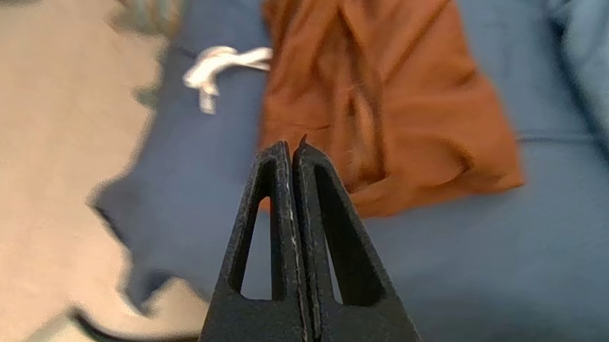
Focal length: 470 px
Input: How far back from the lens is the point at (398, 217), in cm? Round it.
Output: 48 cm.
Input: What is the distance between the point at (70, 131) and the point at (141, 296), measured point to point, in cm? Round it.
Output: 60 cm.
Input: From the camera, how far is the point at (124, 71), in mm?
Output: 1091 mm.
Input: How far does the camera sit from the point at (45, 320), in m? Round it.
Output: 0.88 m.
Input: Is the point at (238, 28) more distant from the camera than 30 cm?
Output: Yes.
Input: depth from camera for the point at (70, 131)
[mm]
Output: 1014 mm.
